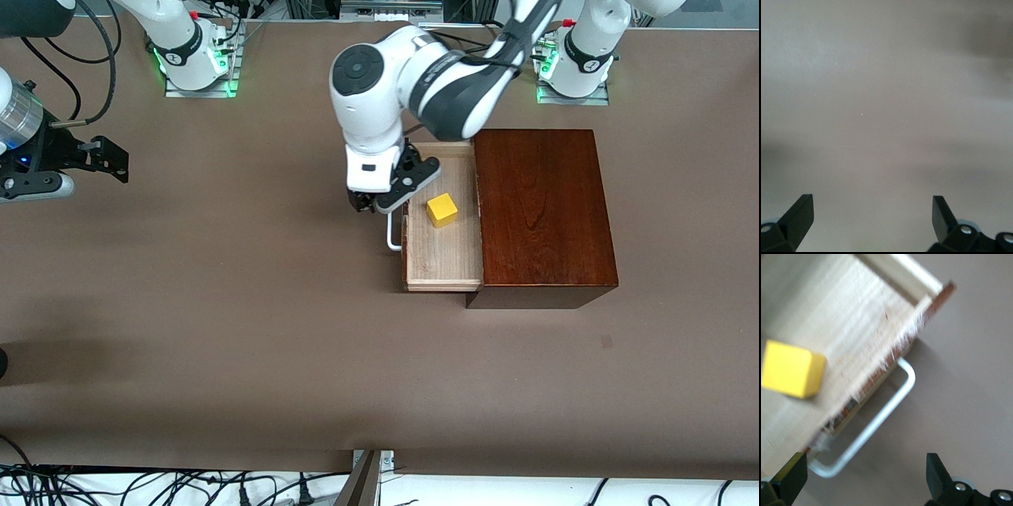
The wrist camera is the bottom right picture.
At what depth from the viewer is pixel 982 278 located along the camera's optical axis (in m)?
0.364

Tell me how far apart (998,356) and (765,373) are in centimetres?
36.2

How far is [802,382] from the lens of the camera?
0.695 ft

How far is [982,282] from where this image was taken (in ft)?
1.194

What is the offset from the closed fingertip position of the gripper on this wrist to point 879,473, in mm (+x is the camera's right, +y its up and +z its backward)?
(3, -112, -216)

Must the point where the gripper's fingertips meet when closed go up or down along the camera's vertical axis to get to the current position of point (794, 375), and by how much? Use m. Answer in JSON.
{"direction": "up", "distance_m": 0.068}

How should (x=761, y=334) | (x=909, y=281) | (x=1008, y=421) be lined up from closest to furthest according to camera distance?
(x=909, y=281), (x=761, y=334), (x=1008, y=421)

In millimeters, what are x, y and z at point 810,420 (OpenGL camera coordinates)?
(-101, -53, -263)

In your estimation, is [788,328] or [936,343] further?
[936,343]

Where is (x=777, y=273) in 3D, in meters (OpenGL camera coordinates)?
(-0.136, 0.132, -0.247)

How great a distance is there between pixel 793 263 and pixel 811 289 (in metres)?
0.036

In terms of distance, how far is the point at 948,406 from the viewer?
37.0 cm

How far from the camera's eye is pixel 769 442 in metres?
0.266

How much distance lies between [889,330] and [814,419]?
5.92 inches

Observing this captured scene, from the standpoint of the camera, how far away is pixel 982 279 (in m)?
0.364

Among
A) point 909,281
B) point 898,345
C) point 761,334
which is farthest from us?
point 761,334

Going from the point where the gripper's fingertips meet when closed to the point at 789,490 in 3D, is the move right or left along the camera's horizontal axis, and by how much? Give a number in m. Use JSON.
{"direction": "left", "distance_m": 0.043}

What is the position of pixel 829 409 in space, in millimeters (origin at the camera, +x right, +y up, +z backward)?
(-76, -38, -262)

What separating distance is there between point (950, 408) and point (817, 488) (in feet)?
0.974

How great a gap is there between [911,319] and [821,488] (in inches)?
13.80

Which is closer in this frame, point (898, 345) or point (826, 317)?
point (898, 345)

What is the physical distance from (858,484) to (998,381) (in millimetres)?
320

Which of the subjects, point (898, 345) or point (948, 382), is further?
point (948, 382)

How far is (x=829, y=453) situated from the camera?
0.382m

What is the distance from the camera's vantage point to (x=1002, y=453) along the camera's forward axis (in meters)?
0.366

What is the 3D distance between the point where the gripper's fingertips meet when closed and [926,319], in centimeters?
13.4

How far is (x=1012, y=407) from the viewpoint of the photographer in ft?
1.196
